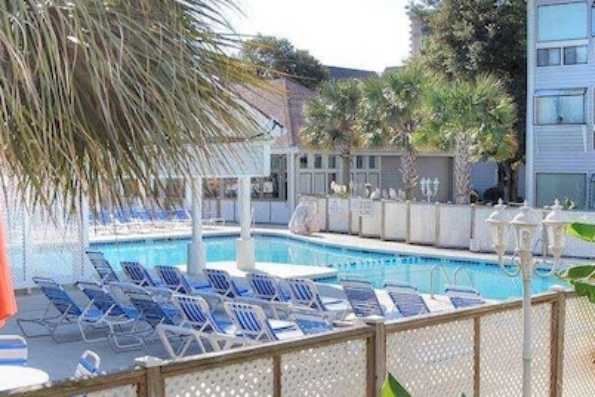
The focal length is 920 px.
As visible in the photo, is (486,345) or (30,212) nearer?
(30,212)

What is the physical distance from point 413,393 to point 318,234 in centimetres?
2542

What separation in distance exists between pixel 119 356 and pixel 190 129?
867 centimetres

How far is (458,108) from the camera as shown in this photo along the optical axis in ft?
106

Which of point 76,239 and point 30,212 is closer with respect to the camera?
point 30,212

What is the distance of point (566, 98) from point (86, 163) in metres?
31.1

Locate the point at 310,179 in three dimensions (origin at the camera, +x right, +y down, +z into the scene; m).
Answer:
(0.58, -0.85, 42.12)

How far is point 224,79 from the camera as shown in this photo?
5.07 m

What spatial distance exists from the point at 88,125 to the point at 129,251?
2687 centimetres

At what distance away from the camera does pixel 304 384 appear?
5.78 m

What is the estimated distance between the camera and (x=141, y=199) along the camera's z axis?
5125 mm

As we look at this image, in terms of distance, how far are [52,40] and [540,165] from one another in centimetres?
3264

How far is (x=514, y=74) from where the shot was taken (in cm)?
4052

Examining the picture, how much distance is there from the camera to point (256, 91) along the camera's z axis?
5.56 meters

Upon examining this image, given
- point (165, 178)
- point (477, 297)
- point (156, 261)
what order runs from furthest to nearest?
point (156, 261)
point (477, 297)
point (165, 178)

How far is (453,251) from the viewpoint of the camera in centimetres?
2665

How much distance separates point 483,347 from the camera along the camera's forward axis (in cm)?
718

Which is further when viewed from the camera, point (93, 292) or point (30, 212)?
point (93, 292)

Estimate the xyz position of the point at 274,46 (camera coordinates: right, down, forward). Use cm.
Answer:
(-14, -94, 569)

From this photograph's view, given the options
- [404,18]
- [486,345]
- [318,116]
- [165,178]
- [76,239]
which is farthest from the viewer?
[404,18]

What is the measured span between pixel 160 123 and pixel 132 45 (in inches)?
15.9

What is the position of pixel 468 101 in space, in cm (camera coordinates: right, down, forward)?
(607, -344, 3249)

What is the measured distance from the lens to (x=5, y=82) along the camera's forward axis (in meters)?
3.90
